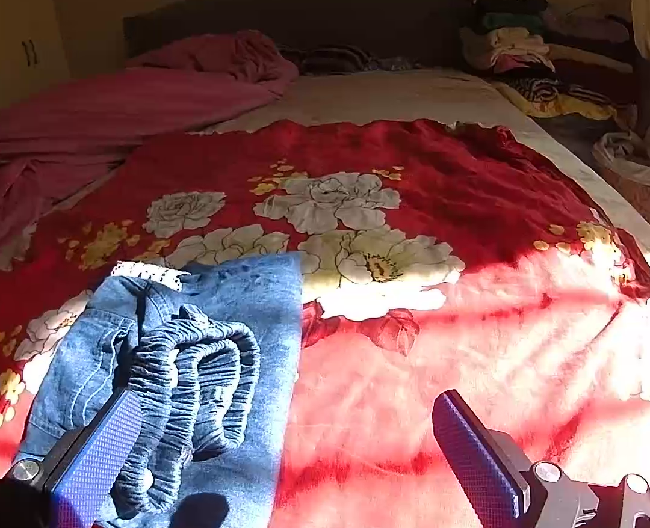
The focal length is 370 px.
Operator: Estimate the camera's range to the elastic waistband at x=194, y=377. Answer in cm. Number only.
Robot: 17.9
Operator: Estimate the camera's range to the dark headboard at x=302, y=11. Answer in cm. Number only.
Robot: 174.7
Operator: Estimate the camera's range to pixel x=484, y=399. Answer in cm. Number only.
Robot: 20.6
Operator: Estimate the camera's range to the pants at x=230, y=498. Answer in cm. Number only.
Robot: 16.1
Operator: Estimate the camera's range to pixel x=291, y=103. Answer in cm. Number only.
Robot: 107.1
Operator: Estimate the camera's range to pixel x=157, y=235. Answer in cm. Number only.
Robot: 40.7
